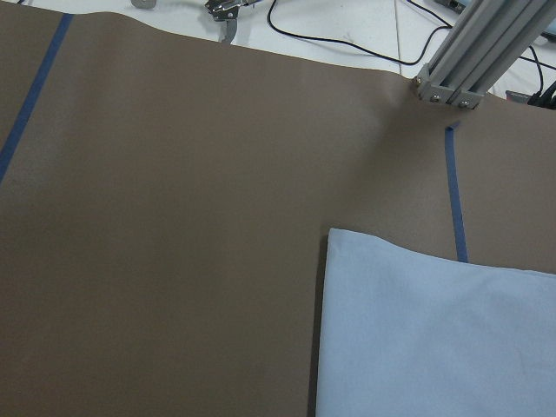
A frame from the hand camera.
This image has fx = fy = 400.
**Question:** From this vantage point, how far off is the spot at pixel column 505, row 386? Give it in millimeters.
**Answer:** 321 millimeters.

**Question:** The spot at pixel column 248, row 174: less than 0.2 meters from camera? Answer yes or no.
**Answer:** No.

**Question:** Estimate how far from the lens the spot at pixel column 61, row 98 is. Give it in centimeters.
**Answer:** 36.0 centimeters.

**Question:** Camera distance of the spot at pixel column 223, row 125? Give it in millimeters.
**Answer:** 378 millimeters.

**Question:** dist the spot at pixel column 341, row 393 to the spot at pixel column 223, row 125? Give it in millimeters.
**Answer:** 249 millimeters.

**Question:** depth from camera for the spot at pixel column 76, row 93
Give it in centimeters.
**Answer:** 36.5 centimeters.

